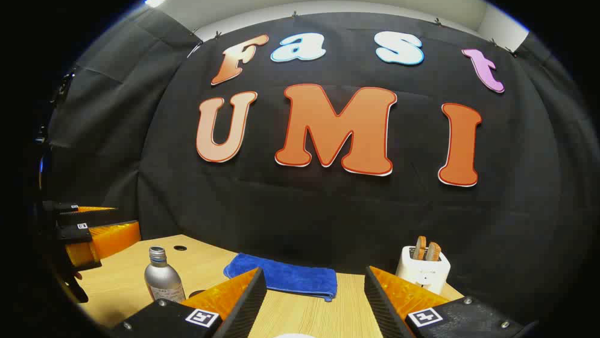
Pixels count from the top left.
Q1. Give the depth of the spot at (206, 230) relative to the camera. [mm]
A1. 742 mm

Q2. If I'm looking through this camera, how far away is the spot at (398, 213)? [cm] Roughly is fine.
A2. 54 cm

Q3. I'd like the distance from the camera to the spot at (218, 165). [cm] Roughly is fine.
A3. 74 cm

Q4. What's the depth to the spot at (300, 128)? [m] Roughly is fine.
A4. 0.65 m

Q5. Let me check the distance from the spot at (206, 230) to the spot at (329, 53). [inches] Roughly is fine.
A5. 39 in

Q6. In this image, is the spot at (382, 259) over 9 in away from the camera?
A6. yes

